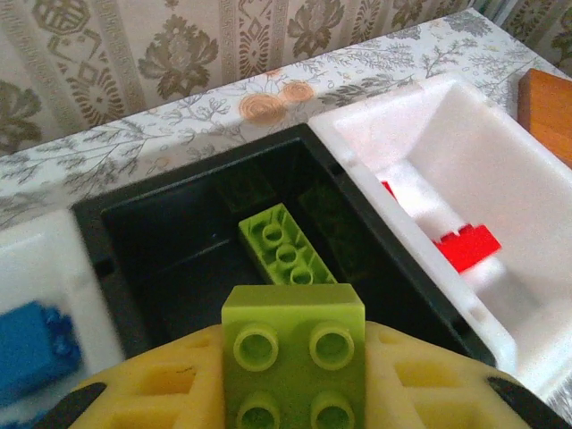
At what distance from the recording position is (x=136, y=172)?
251 mm

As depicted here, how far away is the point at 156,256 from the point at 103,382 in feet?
0.444

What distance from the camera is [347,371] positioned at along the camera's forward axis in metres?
0.077

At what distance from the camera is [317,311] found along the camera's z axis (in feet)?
0.251

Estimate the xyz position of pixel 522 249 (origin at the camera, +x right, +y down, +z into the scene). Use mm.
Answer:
(156, 23, 231)

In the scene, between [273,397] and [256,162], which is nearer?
[273,397]

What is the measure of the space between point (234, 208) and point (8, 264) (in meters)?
0.105

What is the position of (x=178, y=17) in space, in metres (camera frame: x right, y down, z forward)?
(-0.082, -0.147, 0.256)

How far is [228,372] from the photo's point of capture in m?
0.076

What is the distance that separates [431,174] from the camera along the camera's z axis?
0.274 meters

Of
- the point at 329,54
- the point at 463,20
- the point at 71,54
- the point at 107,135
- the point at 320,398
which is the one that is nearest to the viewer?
the point at 320,398

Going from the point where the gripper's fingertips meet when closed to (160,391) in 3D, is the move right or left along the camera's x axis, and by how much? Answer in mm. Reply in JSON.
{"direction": "left", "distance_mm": 29}

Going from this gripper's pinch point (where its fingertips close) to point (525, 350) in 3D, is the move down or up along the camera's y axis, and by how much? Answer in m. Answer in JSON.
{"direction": "down", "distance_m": 0.036}

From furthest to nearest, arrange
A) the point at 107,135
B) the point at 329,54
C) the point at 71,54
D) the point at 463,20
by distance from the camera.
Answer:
the point at 463,20 > the point at 329,54 > the point at 107,135 > the point at 71,54

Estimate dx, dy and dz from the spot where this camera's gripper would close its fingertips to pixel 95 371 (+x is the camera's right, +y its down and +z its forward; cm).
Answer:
(-6.8, 1.9, 2.3)

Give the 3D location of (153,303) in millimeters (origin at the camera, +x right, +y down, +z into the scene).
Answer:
(-78, 51, 200)

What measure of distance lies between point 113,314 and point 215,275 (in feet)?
0.298

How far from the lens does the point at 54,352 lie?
158mm

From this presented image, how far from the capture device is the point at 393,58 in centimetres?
36.4

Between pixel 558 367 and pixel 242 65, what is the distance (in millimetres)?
323

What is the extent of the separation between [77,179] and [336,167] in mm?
184

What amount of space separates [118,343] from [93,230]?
0.157 ft

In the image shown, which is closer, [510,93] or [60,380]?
[60,380]

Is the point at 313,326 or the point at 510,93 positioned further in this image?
the point at 510,93

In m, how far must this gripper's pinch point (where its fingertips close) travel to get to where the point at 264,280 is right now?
0.120

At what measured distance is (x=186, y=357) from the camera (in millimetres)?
74

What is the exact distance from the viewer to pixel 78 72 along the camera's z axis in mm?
246
